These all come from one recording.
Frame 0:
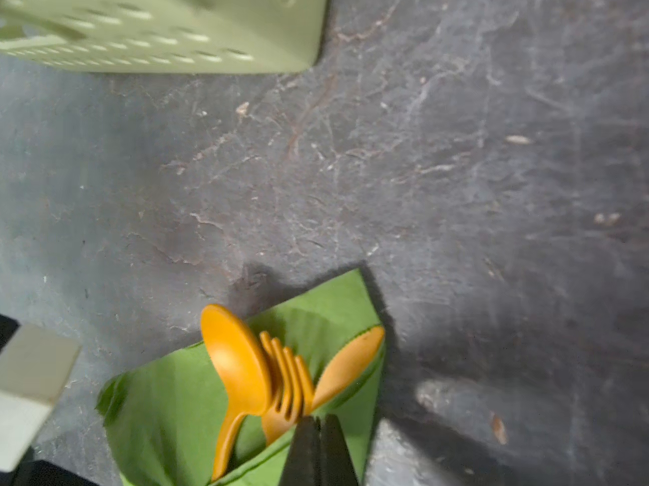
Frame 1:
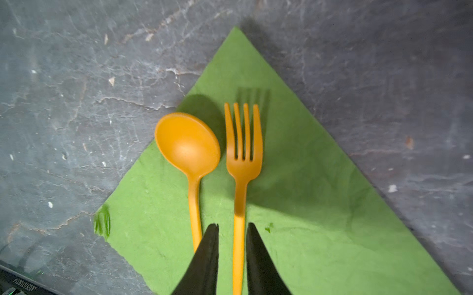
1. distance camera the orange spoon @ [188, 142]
Its depth is about 4.0 in.
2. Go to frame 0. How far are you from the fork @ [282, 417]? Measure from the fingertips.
1.0 in in a straight line.
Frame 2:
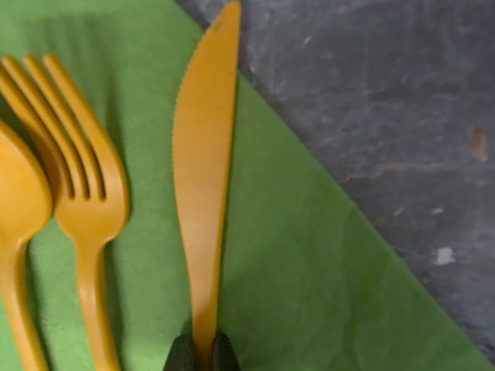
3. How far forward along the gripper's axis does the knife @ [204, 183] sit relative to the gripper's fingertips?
0.2 in along the approach axis.
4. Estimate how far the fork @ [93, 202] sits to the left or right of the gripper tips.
Something like 1.1 in left.
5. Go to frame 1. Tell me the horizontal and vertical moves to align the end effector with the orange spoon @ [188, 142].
Correction is 1.0 in left and 1.6 in up.
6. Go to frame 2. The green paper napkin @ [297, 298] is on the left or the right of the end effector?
That's right.
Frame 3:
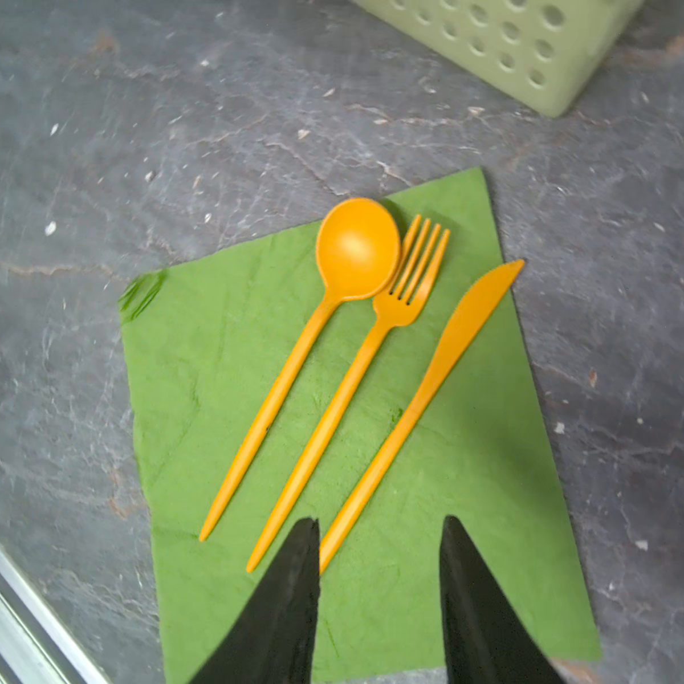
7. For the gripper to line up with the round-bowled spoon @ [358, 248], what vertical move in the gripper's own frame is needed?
Target offset 1.5 in up.
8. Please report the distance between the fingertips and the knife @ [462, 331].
It's 4.0 in.
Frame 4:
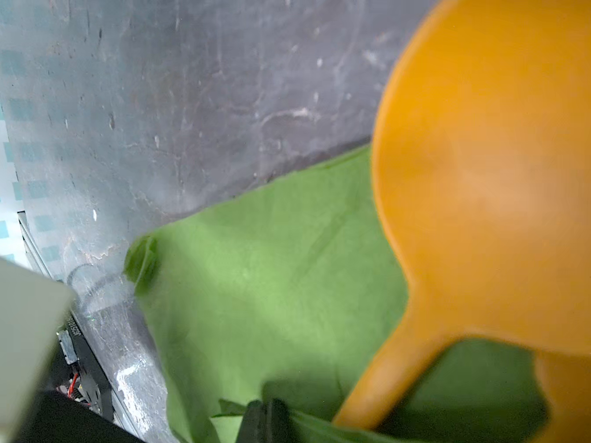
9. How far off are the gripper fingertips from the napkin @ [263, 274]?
Something like 1.8 in.
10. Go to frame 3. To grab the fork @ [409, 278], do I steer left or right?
Easy: right.
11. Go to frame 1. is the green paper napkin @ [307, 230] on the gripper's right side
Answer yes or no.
Yes.
